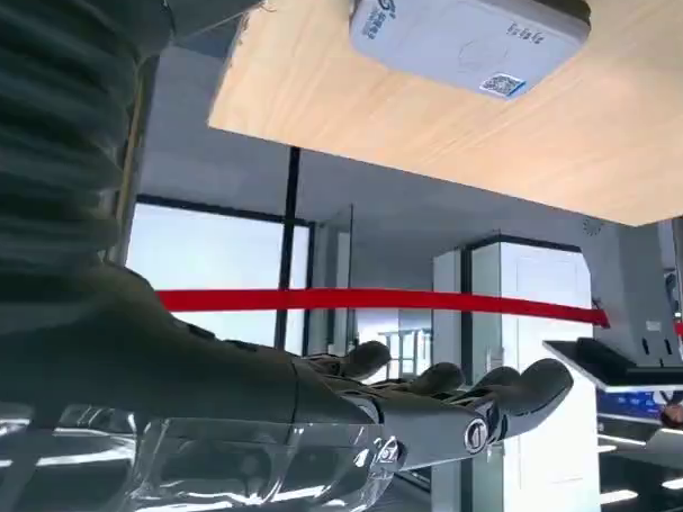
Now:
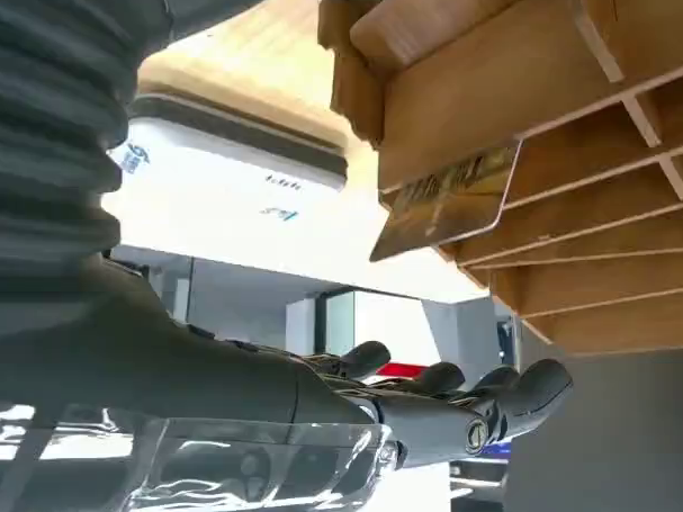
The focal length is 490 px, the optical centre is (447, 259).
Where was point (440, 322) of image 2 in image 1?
[600, 266]
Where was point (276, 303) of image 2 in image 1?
[425, 256]
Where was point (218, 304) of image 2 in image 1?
[374, 258]
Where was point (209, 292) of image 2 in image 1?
[366, 247]
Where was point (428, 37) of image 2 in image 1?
out of view
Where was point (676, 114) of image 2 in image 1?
out of view
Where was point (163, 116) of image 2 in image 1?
out of view
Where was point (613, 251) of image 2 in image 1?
out of view
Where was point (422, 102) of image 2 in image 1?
out of view
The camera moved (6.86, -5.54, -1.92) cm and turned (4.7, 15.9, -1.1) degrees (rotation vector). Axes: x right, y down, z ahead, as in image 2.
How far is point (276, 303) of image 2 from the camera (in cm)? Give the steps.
Match in image 1: (425, 256)
Lens distortion: small
Corrected for the turn = (425, 256) rotated by (-4.7, -15.9, 1.1) degrees = (283, 296)
Disparity in x = 283 - 276 = 7 px, too small to triangulate
Estimated depth ≈ 418.4 cm
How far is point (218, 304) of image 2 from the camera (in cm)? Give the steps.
Match in image 1: (374, 258)
Lens distortion: small
Corrected for the turn = (374, 258) rotated by (-4.7, -15.9, 1.1) degrees = (224, 297)
Disparity in y = 297 - 304 = -7 px, too small to triangulate
Estimated depth ≈ 398.2 cm
